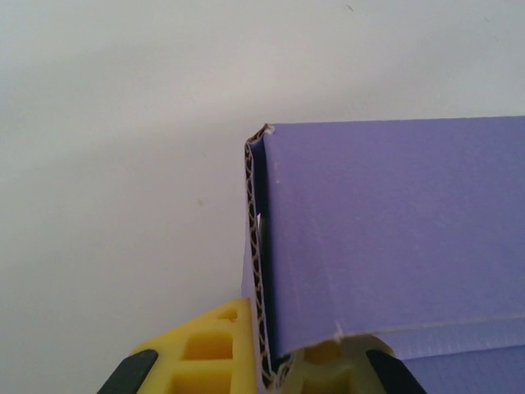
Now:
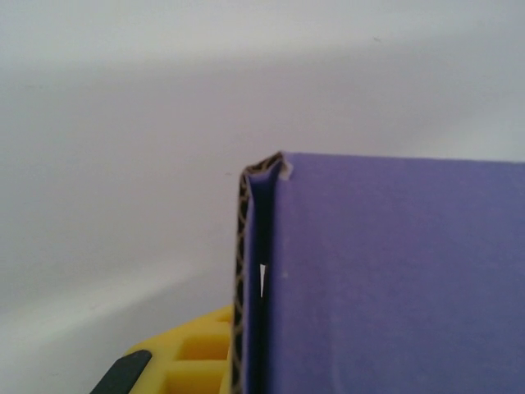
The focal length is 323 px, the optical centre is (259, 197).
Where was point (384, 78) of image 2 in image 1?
[370, 47]
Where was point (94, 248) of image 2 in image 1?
[22, 355]
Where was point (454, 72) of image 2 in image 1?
[449, 23]
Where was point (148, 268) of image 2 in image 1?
[108, 363]
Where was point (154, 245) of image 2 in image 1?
[112, 327]
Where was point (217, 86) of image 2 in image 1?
[167, 100]
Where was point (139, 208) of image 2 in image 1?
[83, 280]
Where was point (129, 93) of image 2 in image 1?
[52, 134]
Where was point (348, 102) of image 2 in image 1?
[335, 82]
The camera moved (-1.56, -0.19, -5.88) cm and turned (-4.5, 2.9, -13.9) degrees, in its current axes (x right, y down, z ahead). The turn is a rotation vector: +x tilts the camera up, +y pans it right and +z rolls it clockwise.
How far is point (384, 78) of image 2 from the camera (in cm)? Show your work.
Same point in image 1: (370, 47)
Lens distortion: small
With the camera's turn undone = (370, 47) rotated by (4.5, -2.9, 13.9) degrees = (392, 49)
Parallax in y = 49 - 78 = -29 px
Pixels from centre = 49 - 197 = -148 px
Depth = (focal length × move down - pixels from centre × move ahead) / parallax = (323 × (-0.19) - (-148) × (-5.88)) / (-29) = (-61.37 - 870.24) / (-29) = -931.61 / (-29) = 32.1 cm
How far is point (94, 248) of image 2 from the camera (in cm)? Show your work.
Same point in image 1: (22, 355)
Lens distortion: small
With the camera's turn undone = (22, 355) rotated by (4.5, -2.9, 13.9) degrees = (-26, 267)
Parallax in x = -26 - 94 = -120 px
Pixels from centre = -26 - 259 = -285 px
Depth = (focal length × move right - pixels from centre × move ahead) / parallax = (323 × (-1.56) - (-285) × (-5.88)) / (-120) = (-503.88 - 1675.8) / (-120) = -2179.68 / (-120) = 18.2 cm
